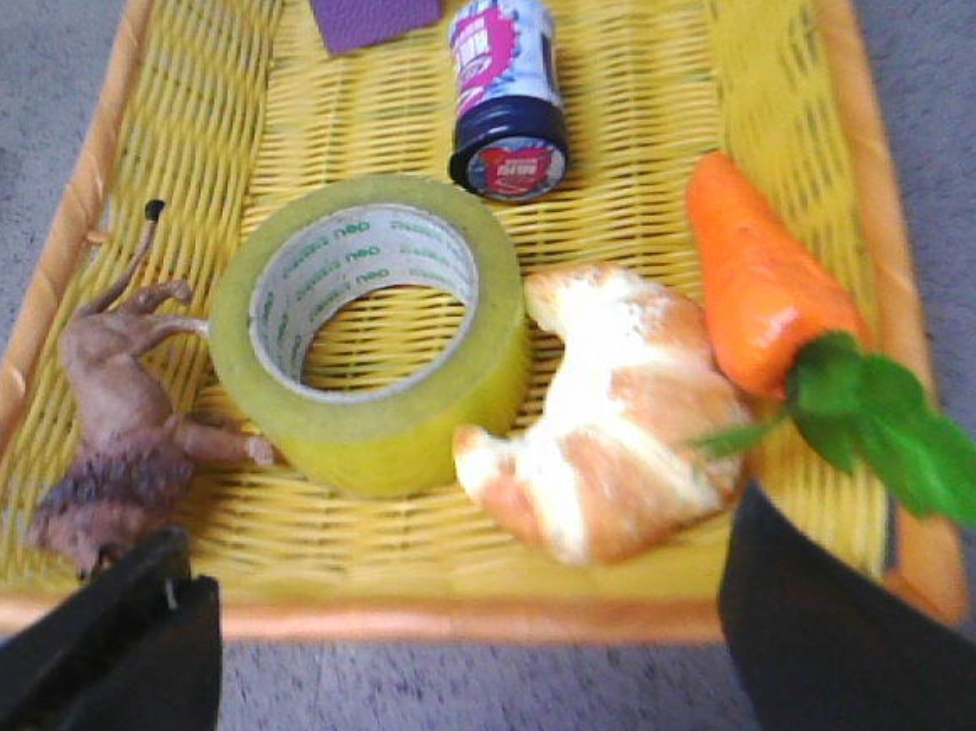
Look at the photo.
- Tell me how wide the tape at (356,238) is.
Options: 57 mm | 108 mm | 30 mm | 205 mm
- 108 mm
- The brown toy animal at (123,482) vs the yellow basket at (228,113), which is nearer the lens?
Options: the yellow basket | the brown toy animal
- the brown toy animal
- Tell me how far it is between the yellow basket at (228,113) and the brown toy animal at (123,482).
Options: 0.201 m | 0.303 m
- 0.201 m
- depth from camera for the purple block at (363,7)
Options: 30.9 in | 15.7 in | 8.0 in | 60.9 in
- 15.7 in
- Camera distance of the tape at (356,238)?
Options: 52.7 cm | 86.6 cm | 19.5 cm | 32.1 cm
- 32.1 cm
